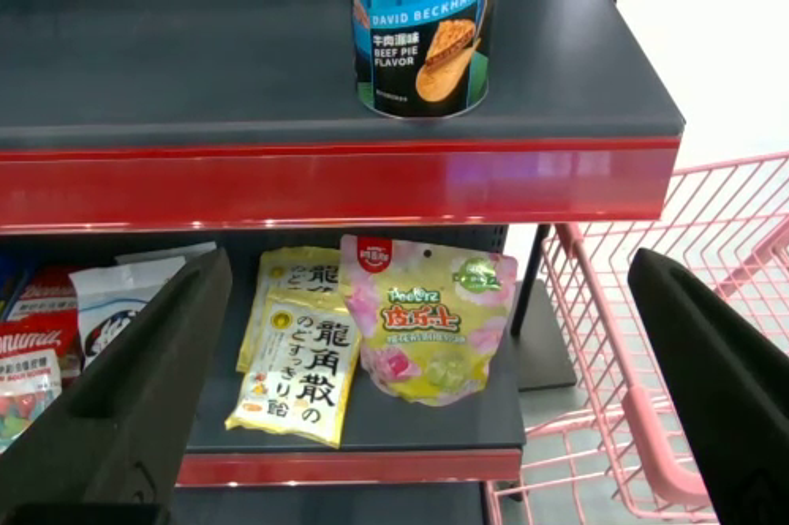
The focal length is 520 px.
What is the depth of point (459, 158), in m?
0.26
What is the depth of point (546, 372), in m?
1.10
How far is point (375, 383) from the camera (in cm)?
62.8
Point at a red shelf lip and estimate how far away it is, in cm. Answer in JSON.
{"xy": [239, 468], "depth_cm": 59.2}
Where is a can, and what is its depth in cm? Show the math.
Location: (422, 38)
Edges: (354, 58), (487, 58)
Span in pixels = 487 − 354 = 133 px
True span ≈ 6.2 cm
Depth = focal length × true span / span in pixels = 520 × 6.2 / 133 = 24.2 cm
